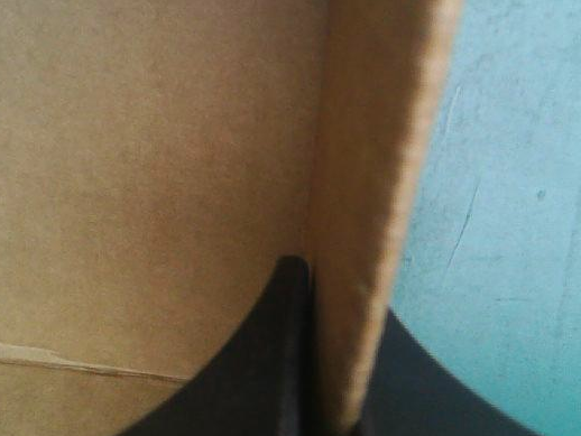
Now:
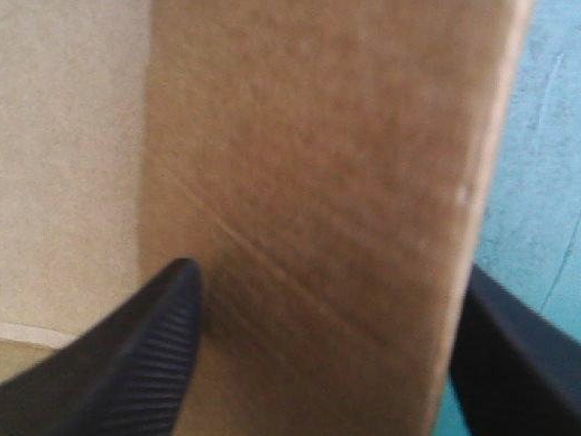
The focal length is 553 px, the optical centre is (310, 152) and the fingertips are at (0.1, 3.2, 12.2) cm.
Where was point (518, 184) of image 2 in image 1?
[435, 169]
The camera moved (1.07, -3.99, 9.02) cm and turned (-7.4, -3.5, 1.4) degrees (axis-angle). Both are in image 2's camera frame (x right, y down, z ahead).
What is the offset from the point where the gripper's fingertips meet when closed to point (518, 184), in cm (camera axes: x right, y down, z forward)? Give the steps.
Same point in image 1: (435, 169)
Lens distortion: small
Corrected for the turn = (435, 169) rotated by (7.4, 3.5, -1.4) degrees = (471, 94)
Parallax in y = 94 - 184 = -90 px
Pixels from centre = 94 - 152 = -58 px
Depth = (focal length * move down - pixels from centre * move ahead) / parallax = (553 * (-3.99) - (-58) * 9.02) / (-90) = (-2206.47 - (-523.16)) / (-90) = -1683.31 / (-90) = 18.7 cm
Right of the camera = (x - centre x) * depth / focal length = (518 - 310) * 18.7 / 553 = 7.0 cm
Down from the camera = (y - centre y) * depth / focal length = (184 - 152) * 18.7 / 553 = 1.1 cm
Offset = (right, down, depth) - fingertips = (7.0, 1.1, 18.7) - (0.1, 3.2, 12.2) = (6.9, -2.1, 6.5) cm
Between the fingers? no
